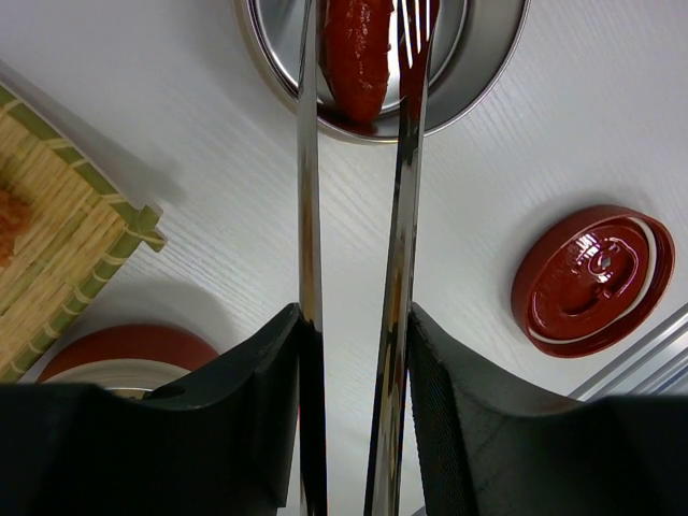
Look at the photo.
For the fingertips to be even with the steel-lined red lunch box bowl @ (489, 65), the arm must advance 0.11m.
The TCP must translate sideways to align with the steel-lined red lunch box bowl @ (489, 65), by 0.06m to the right.
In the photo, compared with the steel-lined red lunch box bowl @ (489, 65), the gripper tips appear lower.
